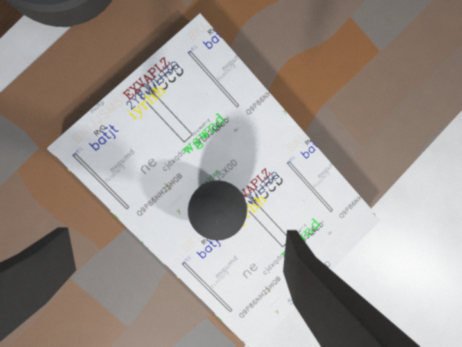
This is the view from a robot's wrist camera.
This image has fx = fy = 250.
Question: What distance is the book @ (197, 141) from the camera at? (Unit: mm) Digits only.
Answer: 182

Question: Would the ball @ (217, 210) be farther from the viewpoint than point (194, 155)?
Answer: no

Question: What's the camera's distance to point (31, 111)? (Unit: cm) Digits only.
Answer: 18.3

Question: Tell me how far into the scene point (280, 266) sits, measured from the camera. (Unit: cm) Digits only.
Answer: 19.1

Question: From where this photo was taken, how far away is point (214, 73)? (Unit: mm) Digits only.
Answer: 182

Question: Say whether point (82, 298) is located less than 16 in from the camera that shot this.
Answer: yes

